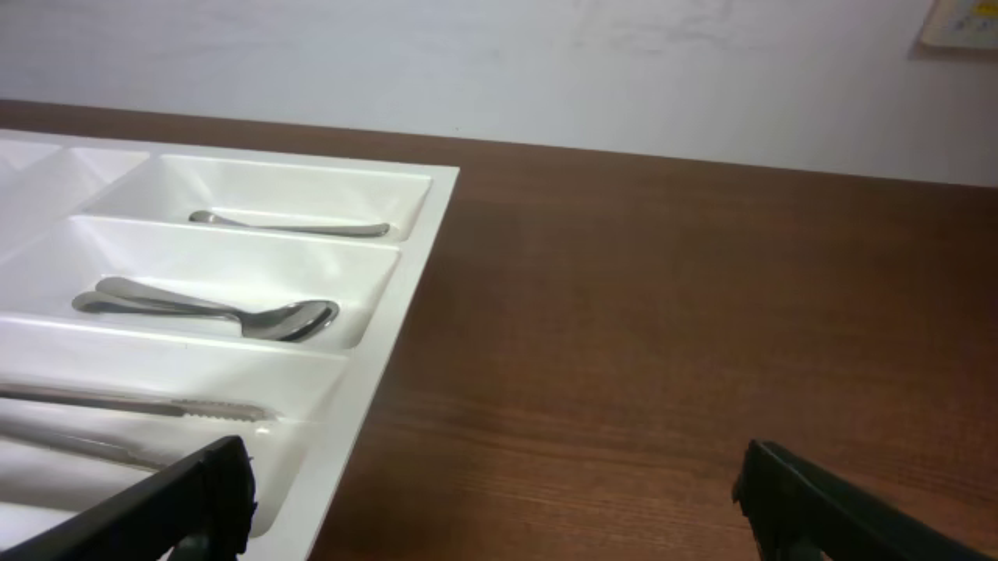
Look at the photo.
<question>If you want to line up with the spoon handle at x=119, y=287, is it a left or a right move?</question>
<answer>Left</answer>
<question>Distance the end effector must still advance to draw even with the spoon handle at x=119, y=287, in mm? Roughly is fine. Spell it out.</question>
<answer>Two hundred fifty millimetres</answer>
